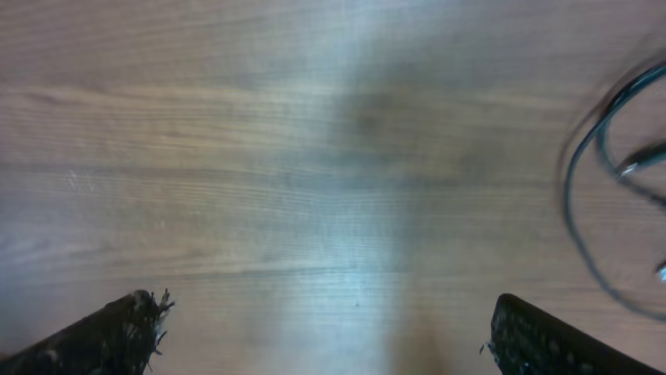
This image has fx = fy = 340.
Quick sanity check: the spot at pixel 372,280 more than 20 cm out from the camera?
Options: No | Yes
Yes

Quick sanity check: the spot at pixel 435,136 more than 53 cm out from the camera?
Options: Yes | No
No

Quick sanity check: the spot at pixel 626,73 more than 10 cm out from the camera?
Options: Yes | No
Yes

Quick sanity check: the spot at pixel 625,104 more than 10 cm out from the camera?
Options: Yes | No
Yes

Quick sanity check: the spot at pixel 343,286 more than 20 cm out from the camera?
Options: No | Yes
Yes

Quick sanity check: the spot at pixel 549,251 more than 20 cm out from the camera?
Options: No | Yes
Yes

